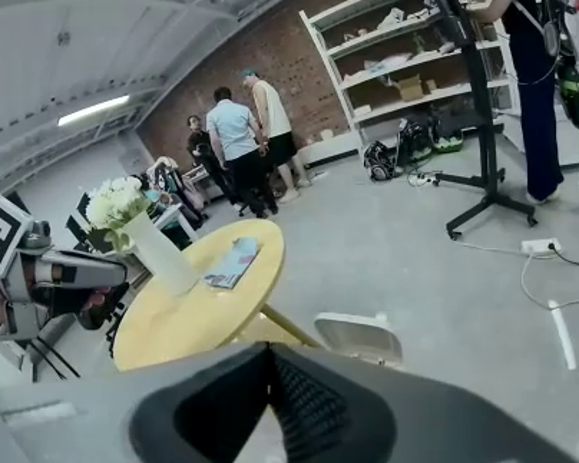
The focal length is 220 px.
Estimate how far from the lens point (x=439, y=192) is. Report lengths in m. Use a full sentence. Seen from the camera, point (x=439, y=192) lies at a depth of 1.60 metres.
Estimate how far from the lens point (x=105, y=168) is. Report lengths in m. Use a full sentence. Seen from the camera, point (x=105, y=168) lies at a depth of 3.75 metres.
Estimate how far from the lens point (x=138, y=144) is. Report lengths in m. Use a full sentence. Seen from the camera, point (x=138, y=144) lies at a depth of 4.44 metres.
